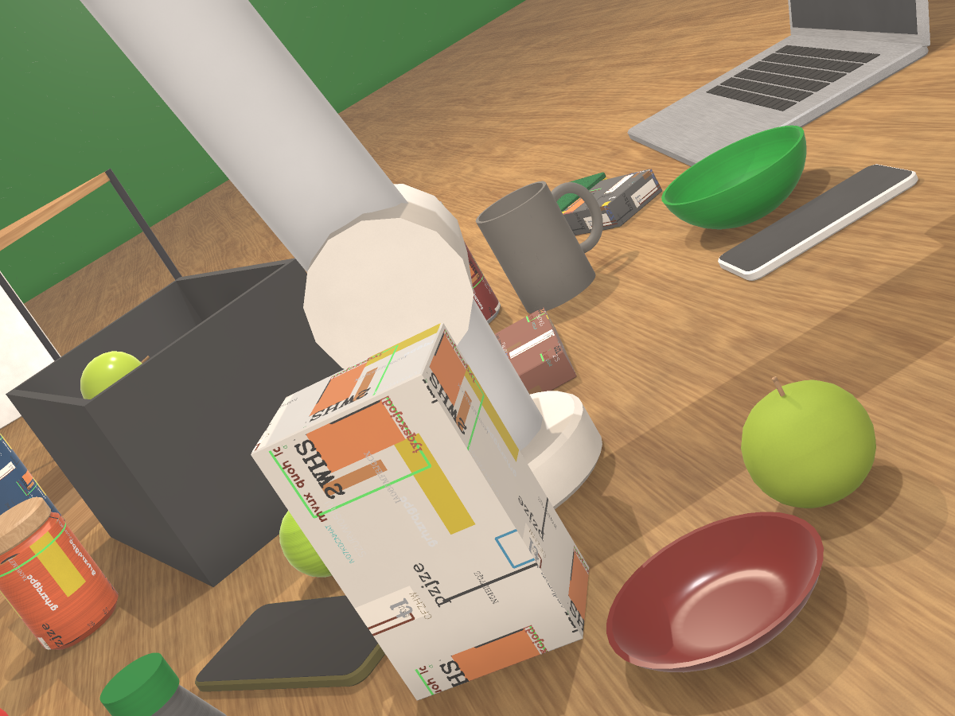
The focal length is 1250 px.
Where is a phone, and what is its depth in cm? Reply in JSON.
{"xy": [816, 220], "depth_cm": 94.3}
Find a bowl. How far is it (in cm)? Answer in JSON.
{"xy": [716, 593], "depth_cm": 59.3}
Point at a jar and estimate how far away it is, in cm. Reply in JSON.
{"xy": [51, 577], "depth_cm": 97.6}
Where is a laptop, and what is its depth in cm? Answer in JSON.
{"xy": [794, 75], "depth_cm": 134.7}
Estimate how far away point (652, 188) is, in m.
1.259
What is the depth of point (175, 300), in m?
1.230
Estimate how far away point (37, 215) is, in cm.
131.2
